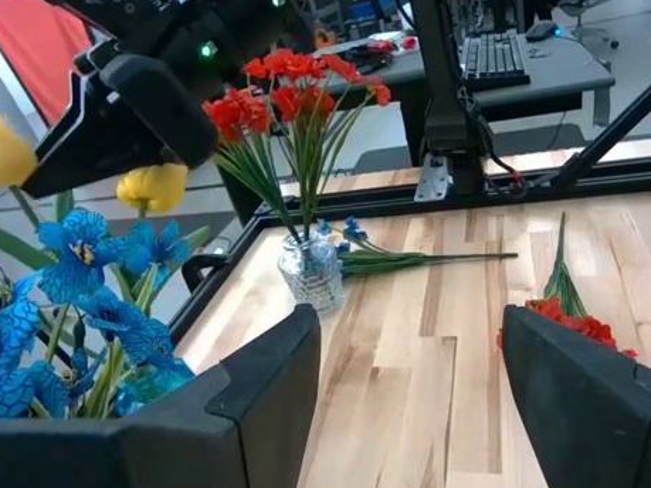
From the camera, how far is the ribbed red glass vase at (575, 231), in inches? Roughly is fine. can't see any ribbed red glass vase
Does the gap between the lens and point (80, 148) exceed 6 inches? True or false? true
